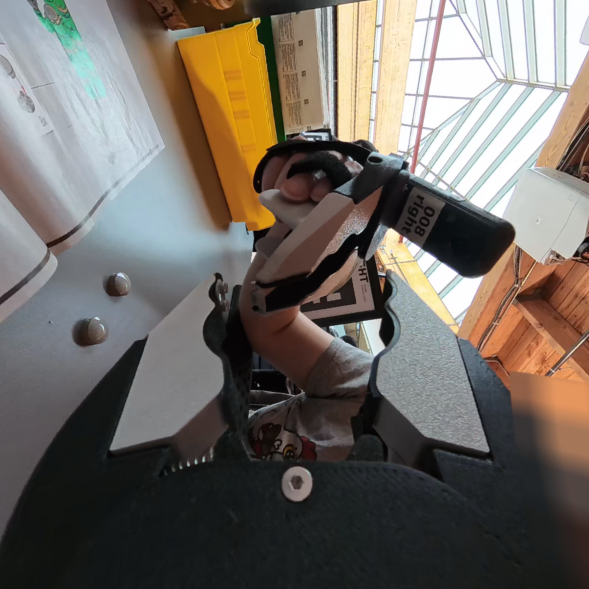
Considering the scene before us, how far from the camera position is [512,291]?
9.449 ft

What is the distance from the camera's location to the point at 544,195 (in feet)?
6.077

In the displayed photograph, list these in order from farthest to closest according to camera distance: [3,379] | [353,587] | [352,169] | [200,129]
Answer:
[200,129], [352,169], [3,379], [353,587]

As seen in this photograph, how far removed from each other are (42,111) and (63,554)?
190mm

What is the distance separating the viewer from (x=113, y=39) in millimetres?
219

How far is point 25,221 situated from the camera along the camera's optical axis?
0.128m

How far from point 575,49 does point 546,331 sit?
476.9 centimetres

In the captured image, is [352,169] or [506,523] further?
[352,169]

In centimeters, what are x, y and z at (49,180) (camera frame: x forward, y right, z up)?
(14.1, -12.3, 5.8)

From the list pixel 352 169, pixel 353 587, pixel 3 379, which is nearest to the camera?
pixel 353 587

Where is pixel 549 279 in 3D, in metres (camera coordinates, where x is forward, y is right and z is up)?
(2.829, 2.780, 0.170)

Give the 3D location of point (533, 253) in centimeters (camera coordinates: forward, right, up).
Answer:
(199.9, 183.5, 31.5)

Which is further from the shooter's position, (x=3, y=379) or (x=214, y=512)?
(x=3, y=379)

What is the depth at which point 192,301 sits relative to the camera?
0.109 meters

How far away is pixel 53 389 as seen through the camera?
0.444 feet

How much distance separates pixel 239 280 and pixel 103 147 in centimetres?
35.8

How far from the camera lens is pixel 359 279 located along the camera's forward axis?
71.8cm

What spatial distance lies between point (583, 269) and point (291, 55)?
10.929ft

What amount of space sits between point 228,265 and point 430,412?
0.447 meters

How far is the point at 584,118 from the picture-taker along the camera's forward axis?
183.1cm

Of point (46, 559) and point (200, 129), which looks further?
point (200, 129)

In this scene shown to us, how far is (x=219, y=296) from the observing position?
12.2 cm

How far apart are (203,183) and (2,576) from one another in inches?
16.55
